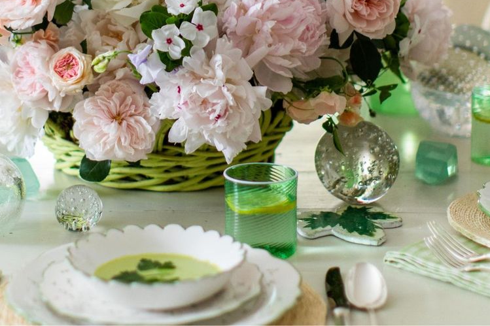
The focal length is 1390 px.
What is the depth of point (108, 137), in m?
1.571
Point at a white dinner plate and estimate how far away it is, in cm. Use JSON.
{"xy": [246, 314], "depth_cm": 133.9}
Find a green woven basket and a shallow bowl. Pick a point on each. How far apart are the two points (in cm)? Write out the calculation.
Green woven basket: pixel (168, 158), depth ≈ 169.3 cm
Shallow bowl: pixel (157, 245), depth ≈ 143.1 cm
Difference across the image ≈ 7.8 cm
Depth difference = 169.3 - 143.1 = 26.2 cm
Total distance = √(difference across the image² + depth difference²) = √(7.8² + 26.2²) = 27.3 cm
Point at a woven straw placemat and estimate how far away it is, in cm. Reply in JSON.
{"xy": [292, 317], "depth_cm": 137.1}
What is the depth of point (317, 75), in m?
1.665
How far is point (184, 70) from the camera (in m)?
1.537
